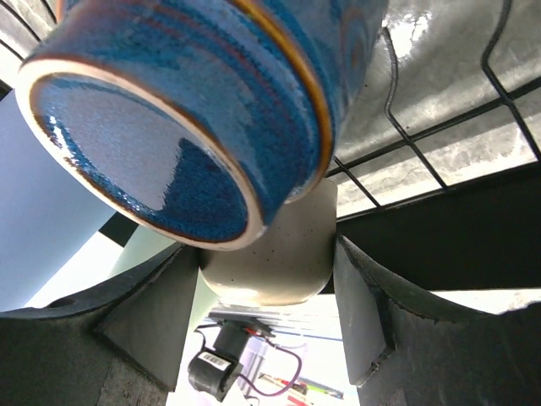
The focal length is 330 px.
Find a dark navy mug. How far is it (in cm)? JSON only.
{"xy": [196, 112], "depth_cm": 4.5}
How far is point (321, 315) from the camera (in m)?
0.45
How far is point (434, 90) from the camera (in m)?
0.14
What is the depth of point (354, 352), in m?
0.10
